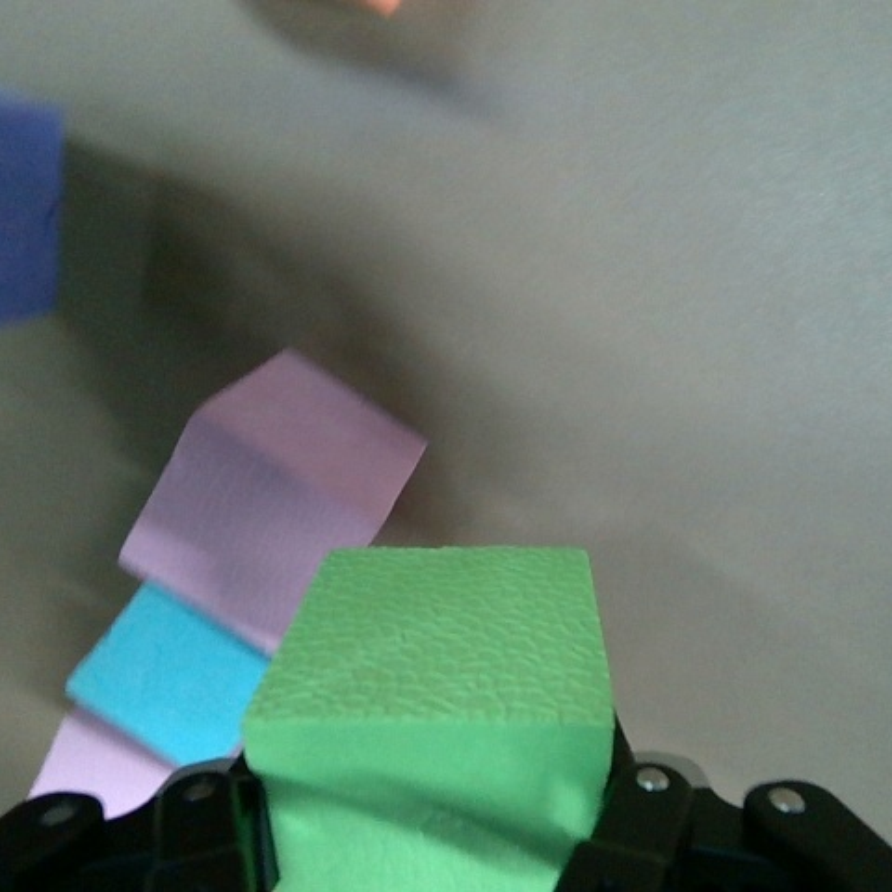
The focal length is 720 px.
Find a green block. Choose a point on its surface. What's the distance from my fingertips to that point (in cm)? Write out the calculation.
Where the fingertips would meet: at (447, 710), depth ≈ 16.4 cm
Green block: at (430, 720), depth ≈ 11.0 cm
Ahead = object depth − fingertip depth = 11.0 − 16.4 = -5.4 cm
Right of the fingertips ≈ 0.1 cm
Down from the fingertips ≈ -1.8 cm
Straight-line distance = √(ahead² + right² + down²) = √((-5.4)² + 0.1² + (-1.8)²) = 5.7 cm
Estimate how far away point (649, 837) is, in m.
0.098
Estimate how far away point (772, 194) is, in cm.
21.4
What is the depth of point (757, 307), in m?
0.226
